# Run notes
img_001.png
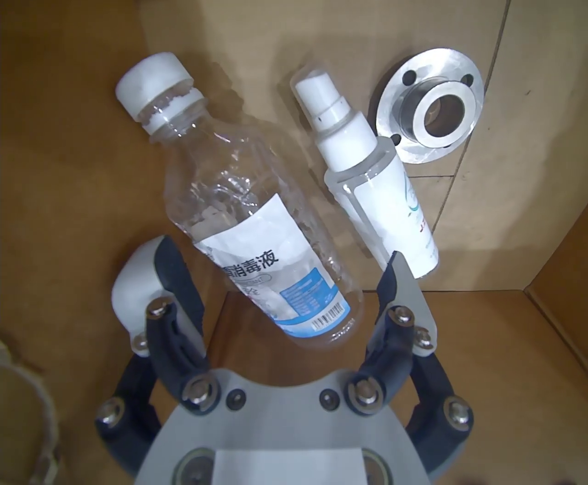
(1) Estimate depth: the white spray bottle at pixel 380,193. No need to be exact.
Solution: 12 centimetres
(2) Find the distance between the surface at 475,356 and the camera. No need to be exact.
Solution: 16 centimetres
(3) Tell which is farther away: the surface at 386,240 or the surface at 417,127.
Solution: the surface at 386,240
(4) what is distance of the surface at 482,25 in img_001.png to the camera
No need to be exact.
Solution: 9 centimetres
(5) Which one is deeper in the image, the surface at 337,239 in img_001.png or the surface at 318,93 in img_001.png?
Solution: the surface at 337,239 in img_001.png
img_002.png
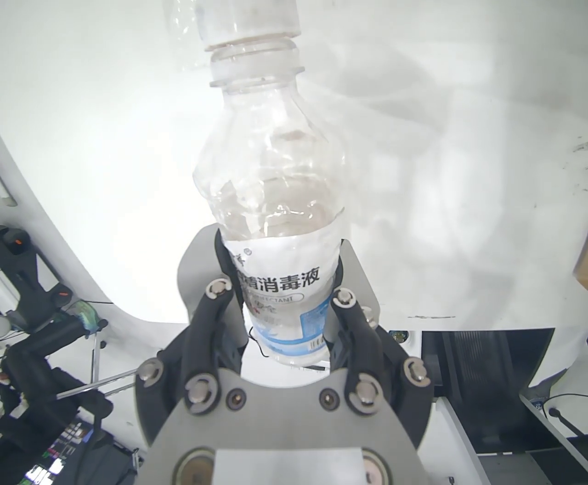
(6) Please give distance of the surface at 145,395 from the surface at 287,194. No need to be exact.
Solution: 8 centimetres
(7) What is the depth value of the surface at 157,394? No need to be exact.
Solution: 6 centimetres
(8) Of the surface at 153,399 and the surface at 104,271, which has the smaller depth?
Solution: the surface at 153,399
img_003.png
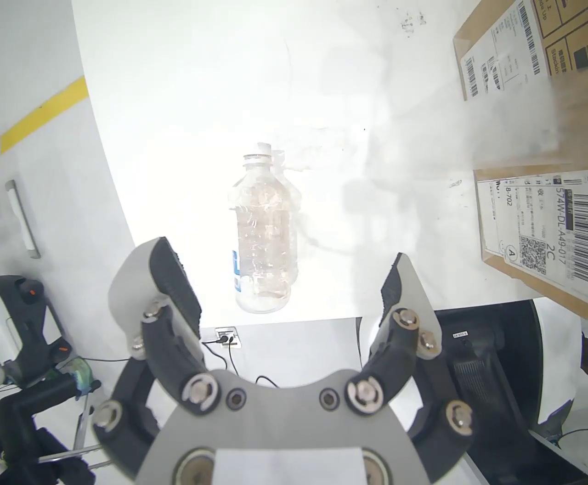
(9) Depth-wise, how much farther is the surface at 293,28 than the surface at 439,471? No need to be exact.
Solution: 17 centimetres
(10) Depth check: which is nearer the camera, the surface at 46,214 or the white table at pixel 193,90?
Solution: the white table at pixel 193,90
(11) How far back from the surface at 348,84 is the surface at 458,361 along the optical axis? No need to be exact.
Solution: 38 centimetres
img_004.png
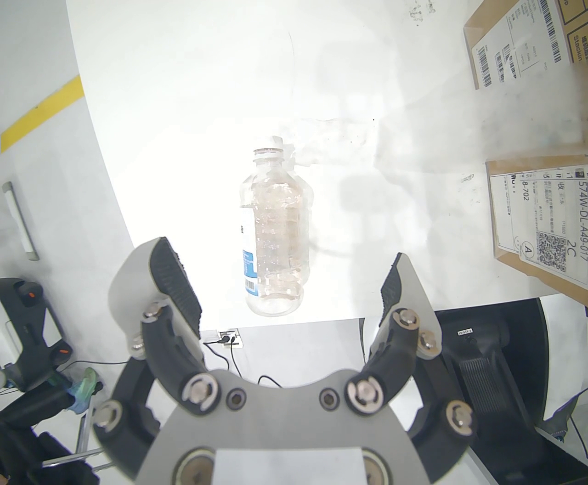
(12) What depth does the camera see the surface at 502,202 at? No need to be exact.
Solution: 20 centimetres
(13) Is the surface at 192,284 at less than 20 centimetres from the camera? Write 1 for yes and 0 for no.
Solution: 0
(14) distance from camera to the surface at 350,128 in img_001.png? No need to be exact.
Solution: 11 centimetres
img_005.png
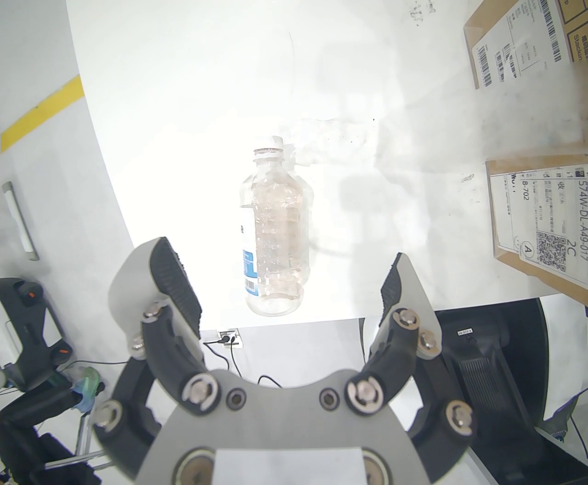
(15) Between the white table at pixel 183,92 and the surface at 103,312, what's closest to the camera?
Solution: the white table at pixel 183,92
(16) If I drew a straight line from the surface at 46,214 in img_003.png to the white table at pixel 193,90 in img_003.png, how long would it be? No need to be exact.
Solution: 152 centimetres
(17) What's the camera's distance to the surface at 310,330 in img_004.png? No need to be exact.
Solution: 97 centimetres
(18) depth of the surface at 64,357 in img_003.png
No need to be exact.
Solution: 135 centimetres
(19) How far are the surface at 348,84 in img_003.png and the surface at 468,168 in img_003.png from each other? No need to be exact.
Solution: 16 centimetres
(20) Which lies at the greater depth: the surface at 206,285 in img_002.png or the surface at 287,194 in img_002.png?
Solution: the surface at 206,285 in img_002.png
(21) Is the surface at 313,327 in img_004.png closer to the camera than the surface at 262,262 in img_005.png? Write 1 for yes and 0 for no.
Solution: 0
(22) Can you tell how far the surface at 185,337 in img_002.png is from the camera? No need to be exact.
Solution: 8 centimetres
